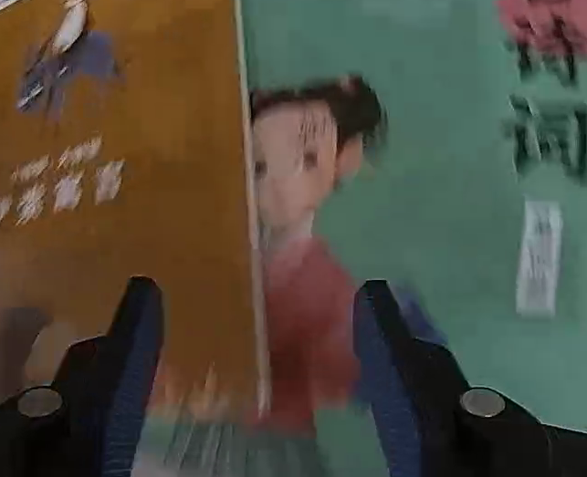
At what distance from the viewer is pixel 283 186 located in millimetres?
165

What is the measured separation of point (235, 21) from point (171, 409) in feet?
0.421

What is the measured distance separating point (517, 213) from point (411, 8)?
0.075 m

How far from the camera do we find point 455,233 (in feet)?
0.478

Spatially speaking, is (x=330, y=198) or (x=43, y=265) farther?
(x=43, y=265)

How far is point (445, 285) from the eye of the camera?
14.3 cm

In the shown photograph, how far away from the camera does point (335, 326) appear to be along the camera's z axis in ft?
0.489

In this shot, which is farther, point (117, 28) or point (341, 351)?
point (117, 28)

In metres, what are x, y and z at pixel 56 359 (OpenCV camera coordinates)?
(-0.078, 0.043, 0.174)

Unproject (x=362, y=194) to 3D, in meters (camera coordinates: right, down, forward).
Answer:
(0.019, -0.012, 0.156)

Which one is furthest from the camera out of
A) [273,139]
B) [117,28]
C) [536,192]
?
[117,28]

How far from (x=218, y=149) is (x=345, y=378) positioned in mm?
78

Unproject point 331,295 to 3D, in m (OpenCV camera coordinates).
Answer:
(0.010, 0.015, 0.152)

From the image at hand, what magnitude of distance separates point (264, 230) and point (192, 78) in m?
0.061

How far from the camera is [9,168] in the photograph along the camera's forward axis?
0.687 feet

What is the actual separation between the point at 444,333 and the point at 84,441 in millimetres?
93

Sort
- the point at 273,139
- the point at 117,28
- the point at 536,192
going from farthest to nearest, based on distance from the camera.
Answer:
the point at 117,28, the point at 273,139, the point at 536,192

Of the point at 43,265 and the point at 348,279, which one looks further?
the point at 43,265

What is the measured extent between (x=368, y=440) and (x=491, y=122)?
92mm

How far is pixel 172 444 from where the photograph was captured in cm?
15.7

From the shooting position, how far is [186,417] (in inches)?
6.12

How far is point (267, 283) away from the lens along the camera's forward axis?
15.8cm

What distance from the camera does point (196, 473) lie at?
0.504 feet
